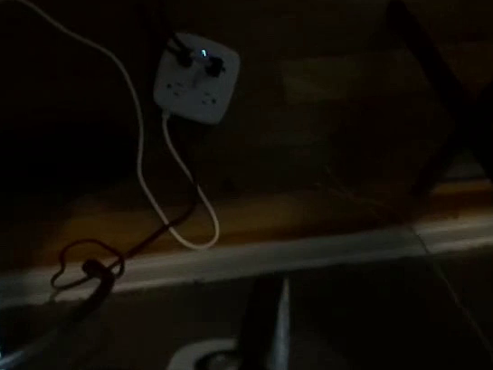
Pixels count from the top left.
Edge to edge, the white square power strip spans 4 inches.
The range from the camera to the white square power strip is 35 inches.
